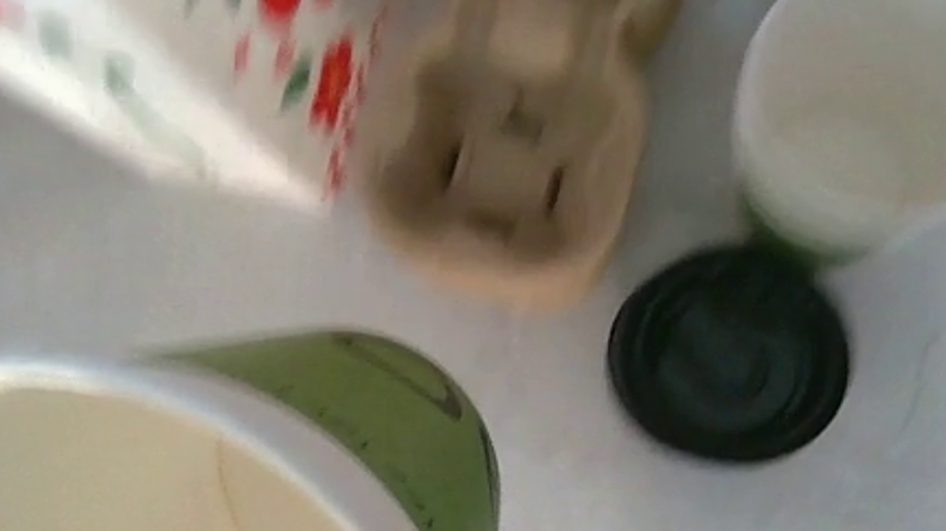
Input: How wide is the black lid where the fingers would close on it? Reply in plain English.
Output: The physical width of the black lid comes out to 9.3 centimetres.
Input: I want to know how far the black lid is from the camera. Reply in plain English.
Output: The range from the camera to the black lid is 36.9 centimetres.
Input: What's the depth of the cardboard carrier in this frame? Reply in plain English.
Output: The camera depth at the cardboard carrier is 36.0 centimetres.
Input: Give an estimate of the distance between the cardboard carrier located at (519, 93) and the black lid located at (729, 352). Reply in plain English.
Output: In the real scene, the cardboard carrier and the black lid are separated by 14.1 centimetres, point to point.
